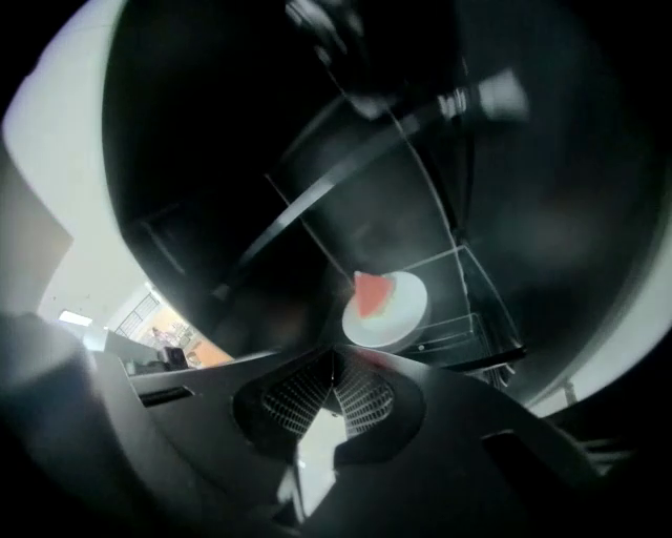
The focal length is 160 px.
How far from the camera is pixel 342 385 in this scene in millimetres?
89

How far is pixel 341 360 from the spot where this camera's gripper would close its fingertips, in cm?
1.8

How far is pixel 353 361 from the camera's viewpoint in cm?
8.4

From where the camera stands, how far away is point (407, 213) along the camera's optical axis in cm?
29.8

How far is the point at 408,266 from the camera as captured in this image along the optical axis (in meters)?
0.358

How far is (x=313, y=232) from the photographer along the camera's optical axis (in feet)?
1.290

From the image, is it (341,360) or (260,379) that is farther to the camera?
(341,360)

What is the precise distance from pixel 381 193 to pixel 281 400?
1.104 ft

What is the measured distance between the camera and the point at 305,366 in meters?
0.079

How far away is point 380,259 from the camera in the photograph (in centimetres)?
37.8

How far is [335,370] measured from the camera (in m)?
0.097

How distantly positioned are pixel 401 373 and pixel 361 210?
0.316 metres

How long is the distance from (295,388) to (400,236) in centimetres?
33.4

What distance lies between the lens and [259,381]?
5.7 centimetres

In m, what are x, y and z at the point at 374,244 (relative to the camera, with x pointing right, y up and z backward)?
(0.089, 0.054, -0.362)

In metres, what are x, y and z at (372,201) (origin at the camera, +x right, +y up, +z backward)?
(0.074, 0.137, -0.309)

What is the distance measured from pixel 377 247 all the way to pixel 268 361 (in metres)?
0.333

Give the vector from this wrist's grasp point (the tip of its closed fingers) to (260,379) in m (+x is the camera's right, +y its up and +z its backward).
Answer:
(-0.027, 0.003, 0.048)

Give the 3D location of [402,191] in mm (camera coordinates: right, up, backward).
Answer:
(129, 148, -279)

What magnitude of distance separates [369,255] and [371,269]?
4.0cm

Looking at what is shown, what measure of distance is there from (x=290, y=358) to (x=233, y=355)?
177 mm
